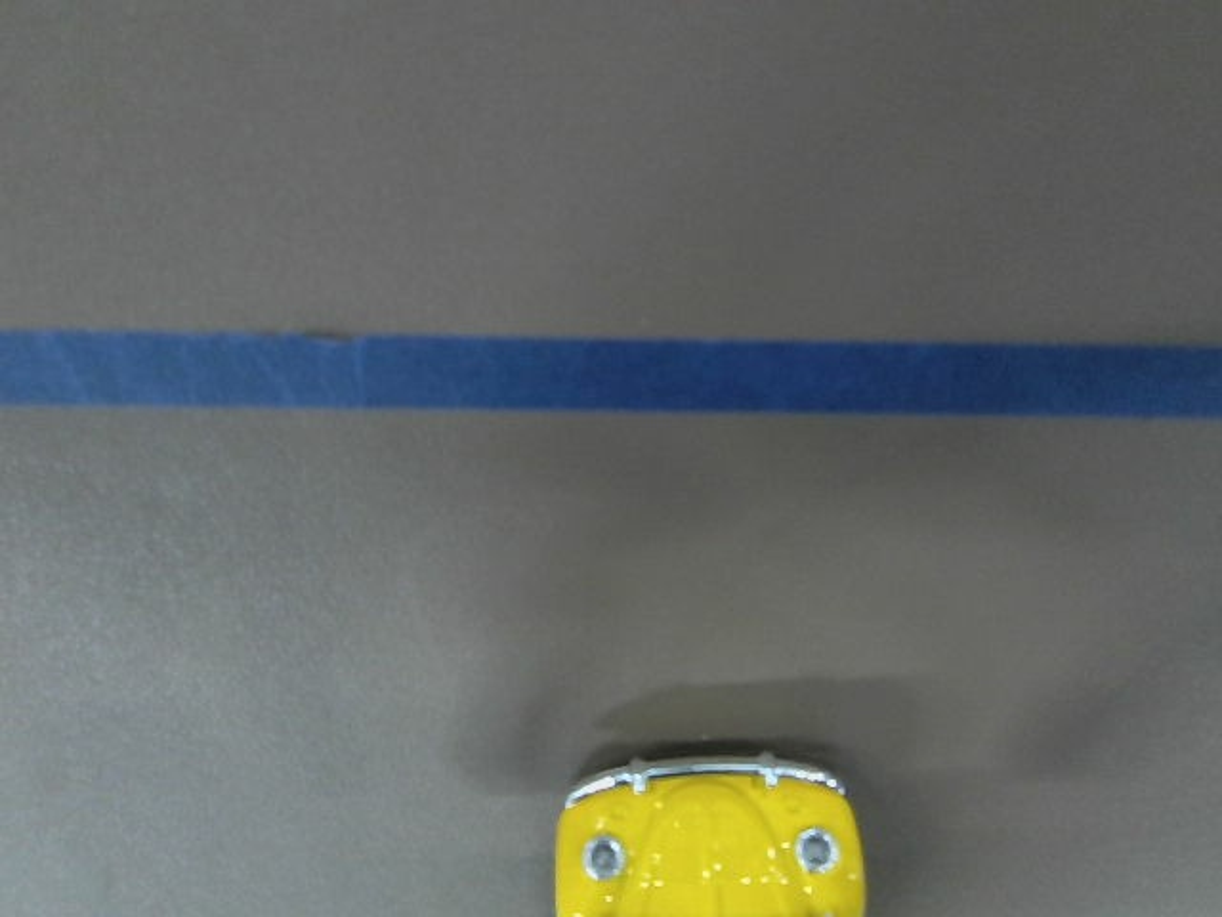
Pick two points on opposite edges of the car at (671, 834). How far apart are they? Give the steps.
True span ~ 4.6 cm
Edge pixels: (558, 834), (858, 834)
Apparent span = 858 - 558 = 300 px
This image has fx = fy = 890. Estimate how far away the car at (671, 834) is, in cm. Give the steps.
Distance from the camera = focal length * true span / apparent span = 890 * 4.6 / 300 = 13.6 cm
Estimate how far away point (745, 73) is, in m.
0.095
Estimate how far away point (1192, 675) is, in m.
0.141
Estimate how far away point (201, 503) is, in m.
0.120
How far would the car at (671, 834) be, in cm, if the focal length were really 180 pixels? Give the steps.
Distance from the camera = focal length * true span / apparent span = 180 * 4.6 / 300 = 2.8 cm
